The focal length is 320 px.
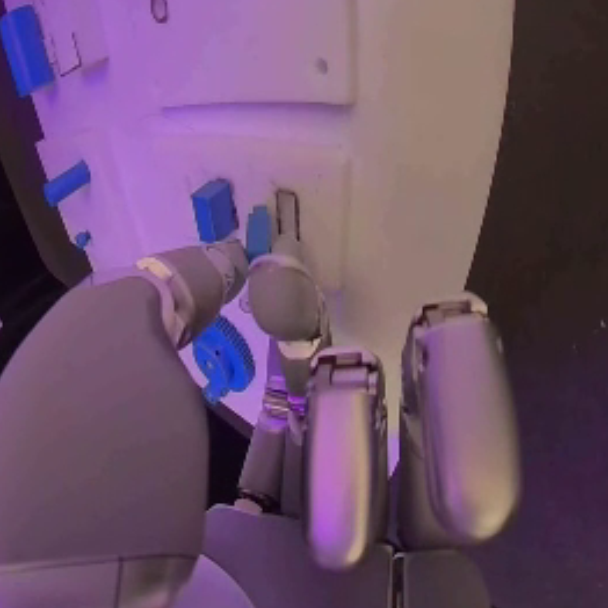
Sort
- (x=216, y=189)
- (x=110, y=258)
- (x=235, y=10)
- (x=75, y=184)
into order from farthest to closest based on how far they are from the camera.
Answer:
(x=110, y=258) → (x=75, y=184) → (x=216, y=189) → (x=235, y=10)

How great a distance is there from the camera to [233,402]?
0.936ft

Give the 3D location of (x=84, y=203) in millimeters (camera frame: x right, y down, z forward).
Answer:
(-195, -79, 232)

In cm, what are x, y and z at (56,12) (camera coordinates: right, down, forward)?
(-14.3, -15.6, 12.4)

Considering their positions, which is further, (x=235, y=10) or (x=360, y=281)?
(x=360, y=281)

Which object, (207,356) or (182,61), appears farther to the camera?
(207,356)

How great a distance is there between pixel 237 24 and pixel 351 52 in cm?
4.6

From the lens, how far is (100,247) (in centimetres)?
26.0

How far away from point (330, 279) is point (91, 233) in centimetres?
24.6

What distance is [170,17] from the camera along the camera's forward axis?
0.113 meters

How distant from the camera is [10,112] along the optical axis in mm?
268

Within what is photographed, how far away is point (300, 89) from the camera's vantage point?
0.353 feet

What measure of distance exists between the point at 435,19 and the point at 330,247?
8.3 cm

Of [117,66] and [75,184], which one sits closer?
[117,66]

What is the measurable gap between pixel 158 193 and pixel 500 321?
199mm

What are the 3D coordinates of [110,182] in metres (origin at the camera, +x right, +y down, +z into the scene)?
(-0.144, -0.079, 0.202)

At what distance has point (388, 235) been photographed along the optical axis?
5.12 inches

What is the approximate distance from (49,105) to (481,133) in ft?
1.070

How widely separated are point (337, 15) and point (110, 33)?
145mm

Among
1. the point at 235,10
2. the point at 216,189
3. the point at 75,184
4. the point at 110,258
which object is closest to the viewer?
the point at 235,10

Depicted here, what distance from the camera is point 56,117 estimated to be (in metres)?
0.208

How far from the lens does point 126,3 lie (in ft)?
0.391

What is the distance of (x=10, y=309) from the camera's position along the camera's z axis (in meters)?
0.699
